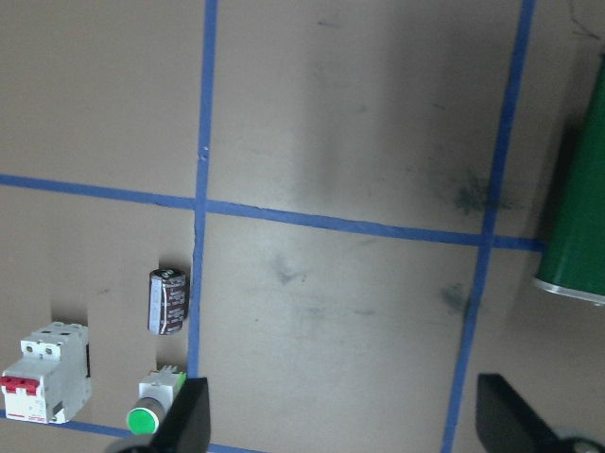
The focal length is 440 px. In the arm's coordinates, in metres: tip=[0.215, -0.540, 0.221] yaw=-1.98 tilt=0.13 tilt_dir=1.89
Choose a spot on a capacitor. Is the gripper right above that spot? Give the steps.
Capacitor: at (166, 282)
Spot straight below the gripper: (344, 246)
Error right in the image ~ -0.150 m
Error up in the image ~ -0.028 m
Image right, in the arm's axes = (cos(yaw), sin(yaw)) = (cos(-1.98), sin(-1.98)) = (-0.398, -0.917)
Image up, in the arm's axes = (-sin(yaw), cos(yaw)) = (0.917, -0.398)
Move = error right * image right + error up * image up = -0.150 * (-0.398, -0.917) + (-0.028) * (0.917, -0.398) = (0.034, 0.149) m
New position = tip + move = (0.215, -0.540) + (0.034, 0.149) = (0.249, -0.391) m
Distance to move = sqrt(0.034**2 + 0.149**2) = 0.153 m
Lined up (within 0.02 m)? 0.153 >= 0.02, so no
